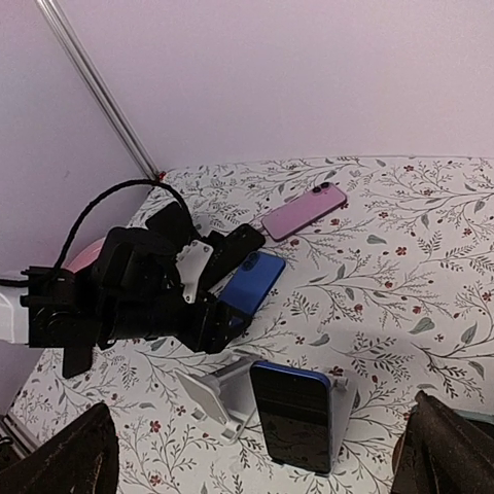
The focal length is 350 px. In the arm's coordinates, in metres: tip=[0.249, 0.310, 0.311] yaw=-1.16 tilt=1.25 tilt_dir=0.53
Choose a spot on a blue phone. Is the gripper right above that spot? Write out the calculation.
Blue phone: pixel (253, 281)
Where the gripper would land: (365, 486)
Error right in the picture ≈ -0.117 m
Error up in the picture ≈ 0.305 m
Picture right, in the arm's axes = (cos(yaw), sin(yaw)) = (cos(-1.16), sin(-1.16)) = (0.399, -0.917)
Picture up, in the arm's axes = (-sin(yaw), cos(yaw)) = (0.917, 0.399)
Move = error right * picture right + error up * picture up = -0.117 * (0.399, -0.917) + 0.305 * (0.917, 0.399) = (0.233, 0.229) m
New position = tip + move = (0.249, 0.310) + (0.233, 0.229) = (0.482, 0.539) m
Distance to move = sqrt(0.233^2 + 0.229^2) = 0.327 m
Lined up (within 0.02 m)? 0.327 >= 0.02, so no
